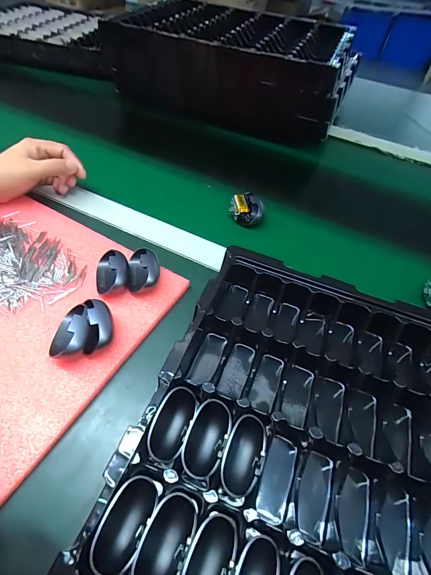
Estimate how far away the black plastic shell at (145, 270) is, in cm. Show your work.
Endpoints: (142, 248), (141, 290)
Actual size ≈ 4.8 cm
Size in pixels = √((142 - 141)² + (290 - 248)²) = 42 px
Focal length ≈ 320 px
Depth = focal length · actual size / size in pixels = 320 · 4.8 / 42 = 36.6 cm
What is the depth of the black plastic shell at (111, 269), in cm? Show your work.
Endpoints: (109, 250), (109, 292)
Actual size ≈ 4.7 cm
Size in pixels = 292 - 250 = 42 px
Depth = focal length · actual size / size in pixels = 320 · 4.7 / 42 = 35.8 cm
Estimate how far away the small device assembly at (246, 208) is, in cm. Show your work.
Endpoints: (228, 210), (264, 210)
Actual size ≈ 5.2 cm
Size in pixels = 264 - 228 = 36 px
Depth = focal length · actual size / size in pixels = 320 · 5.2 / 36 = 46.2 cm
